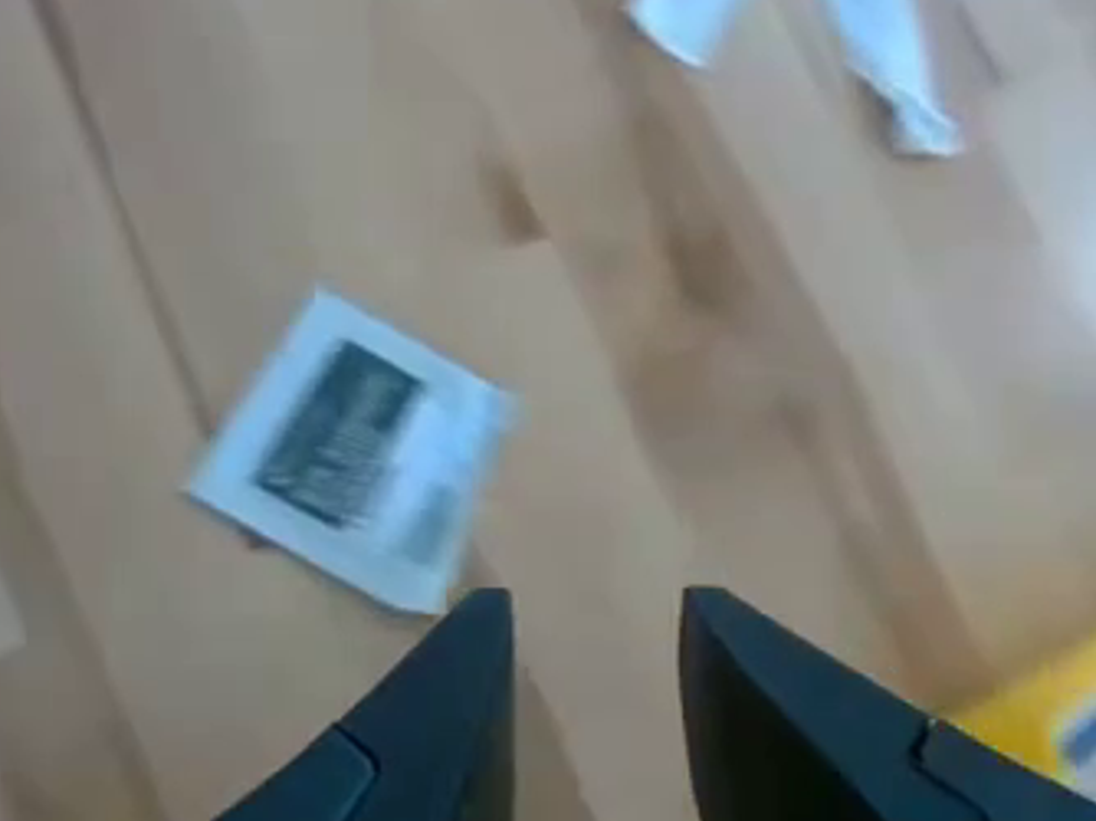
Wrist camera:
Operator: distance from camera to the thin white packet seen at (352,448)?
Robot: 221 millimetres.
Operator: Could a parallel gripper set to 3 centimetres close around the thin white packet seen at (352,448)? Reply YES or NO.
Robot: NO.
